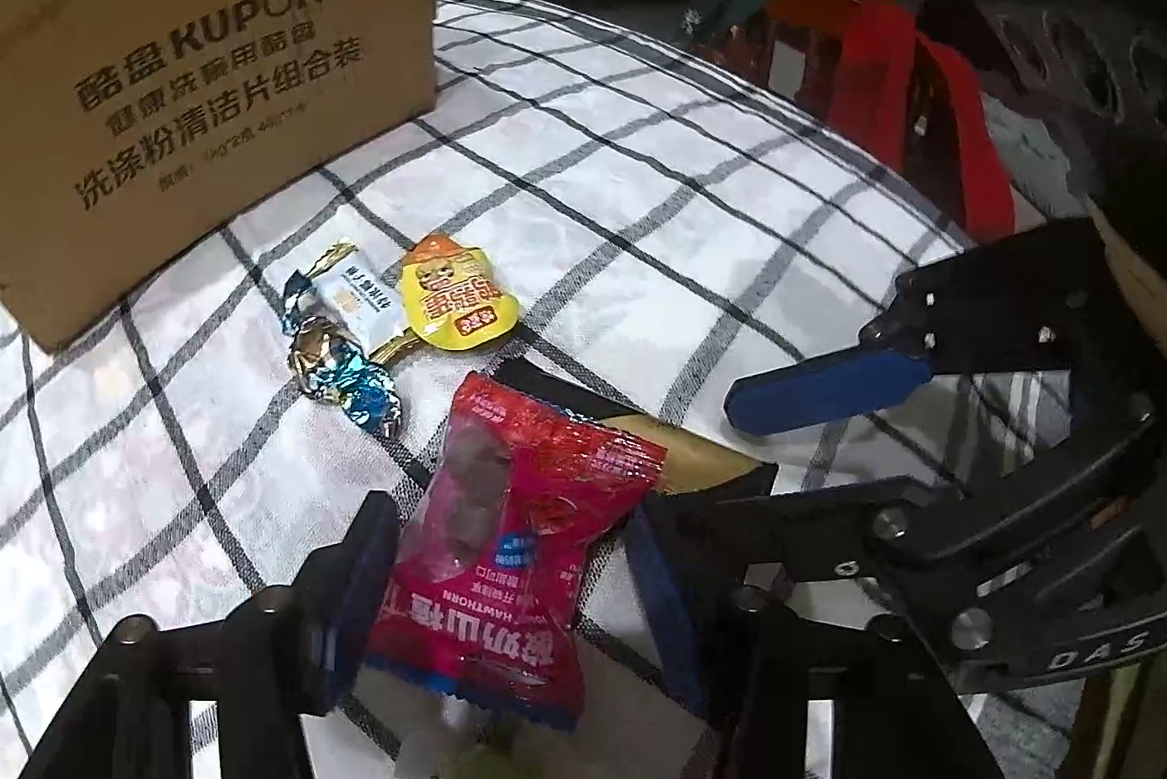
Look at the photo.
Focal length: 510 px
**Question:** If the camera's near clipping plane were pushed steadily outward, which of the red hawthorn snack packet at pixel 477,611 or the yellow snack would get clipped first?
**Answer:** the red hawthorn snack packet

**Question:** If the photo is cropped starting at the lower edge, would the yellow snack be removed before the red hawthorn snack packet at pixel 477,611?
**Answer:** no

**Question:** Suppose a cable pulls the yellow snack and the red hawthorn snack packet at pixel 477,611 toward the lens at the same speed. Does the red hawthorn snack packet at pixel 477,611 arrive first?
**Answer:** yes

